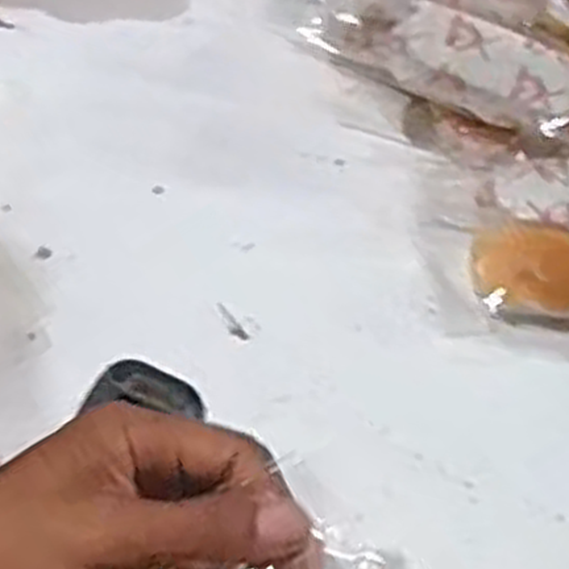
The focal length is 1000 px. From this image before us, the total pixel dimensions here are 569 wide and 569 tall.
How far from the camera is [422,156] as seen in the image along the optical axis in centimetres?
79.5

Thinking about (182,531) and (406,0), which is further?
(406,0)

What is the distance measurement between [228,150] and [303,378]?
0.653 ft

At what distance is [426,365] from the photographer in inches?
28.38

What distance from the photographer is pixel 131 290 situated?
72.3 centimetres

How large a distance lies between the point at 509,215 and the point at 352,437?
205 millimetres

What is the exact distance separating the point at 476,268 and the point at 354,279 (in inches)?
3.42

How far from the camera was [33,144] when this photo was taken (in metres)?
0.774

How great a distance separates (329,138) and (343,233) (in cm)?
8.7

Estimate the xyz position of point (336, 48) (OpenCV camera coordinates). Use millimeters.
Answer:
(43, -195, 823)

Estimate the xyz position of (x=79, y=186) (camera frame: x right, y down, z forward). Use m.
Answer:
(-0.158, -0.075, 0.762)

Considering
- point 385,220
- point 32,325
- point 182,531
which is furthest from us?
point 385,220

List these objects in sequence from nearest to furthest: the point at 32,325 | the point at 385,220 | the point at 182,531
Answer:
the point at 182,531, the point at 32,325, the point at 385,220

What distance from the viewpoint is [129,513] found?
329 millimetres

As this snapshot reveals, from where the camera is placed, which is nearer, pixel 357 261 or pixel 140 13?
pixel 357 261

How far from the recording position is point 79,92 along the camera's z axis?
2.627ft

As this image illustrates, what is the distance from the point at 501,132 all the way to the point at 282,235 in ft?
0.619

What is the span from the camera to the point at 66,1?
0.843 meters

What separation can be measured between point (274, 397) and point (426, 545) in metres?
0.134

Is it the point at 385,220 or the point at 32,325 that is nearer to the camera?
the point at 32,325

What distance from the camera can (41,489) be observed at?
0.332m

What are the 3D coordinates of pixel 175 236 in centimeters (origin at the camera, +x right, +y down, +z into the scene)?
(-8.2, -3.6, 75.1)

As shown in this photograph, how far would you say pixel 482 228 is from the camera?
2.483 feet
